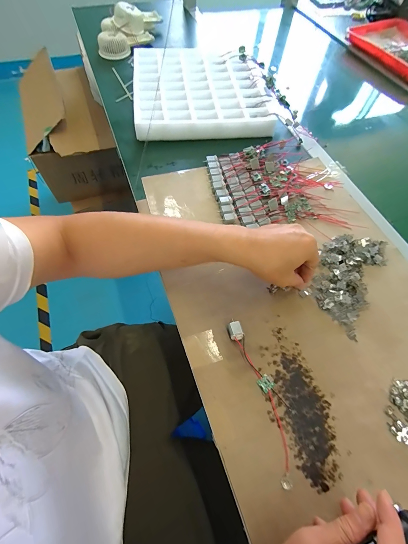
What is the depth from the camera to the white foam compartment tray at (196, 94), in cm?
62.8
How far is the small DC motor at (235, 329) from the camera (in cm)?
36.4
